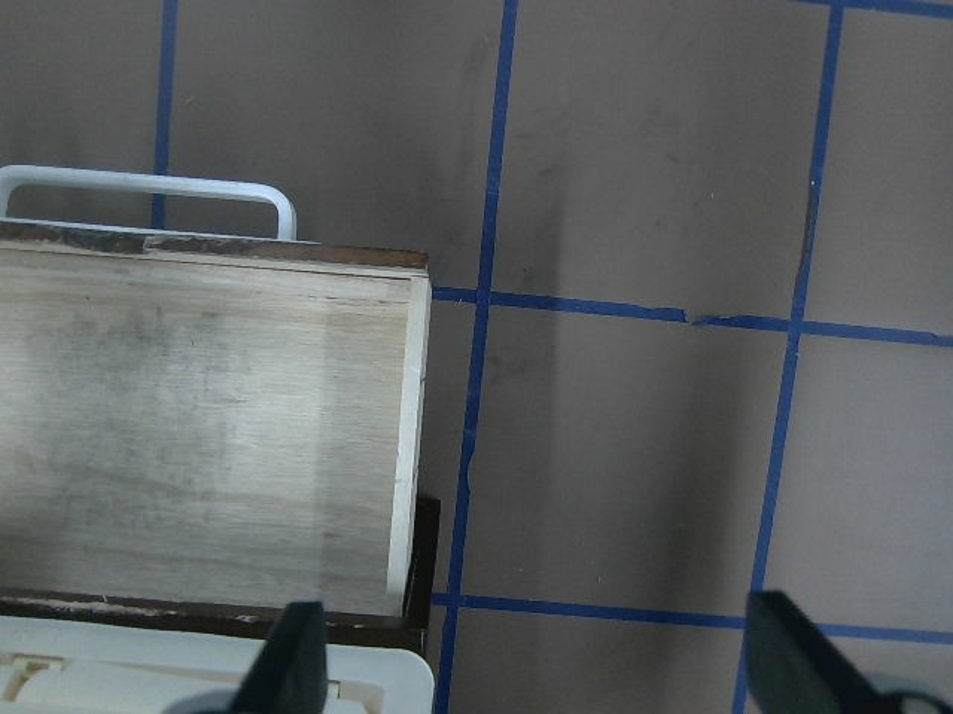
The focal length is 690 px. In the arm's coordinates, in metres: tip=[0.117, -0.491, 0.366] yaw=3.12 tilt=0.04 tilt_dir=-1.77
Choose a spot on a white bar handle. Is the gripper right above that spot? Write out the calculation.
White bar handle: pixel (15, 177)
Spot straight below the gripper: (494, 407)
Offset right in the image ≈ -0.261 m
Offset up in the image ≈ 0.149 m
Image right, in the arm's axes = (cos(yaw), sin(yaw)) = (cos(3.12), sin(3.12)) = (-1.000, 0.022)
Image up, in the arm's axes = (-sin(yaw), cos(yaw)) = (-0.022, -1.000)
Move = offset right · image right + offset up · image up = -0.261 · (-1.000, 0.022) + 0.149 · (-0.022, -1.000) = (0.258, -0.155) m
Goal = tip + move = (0.117, -0.491) + (0.258, -0.155) = (0.375, -0.646) m
Length of the move = √(0.258² + (-0.155)²) = 0.301 m
Lined up (within 0.02 m)? 0.301 ≥ 0.02, so no
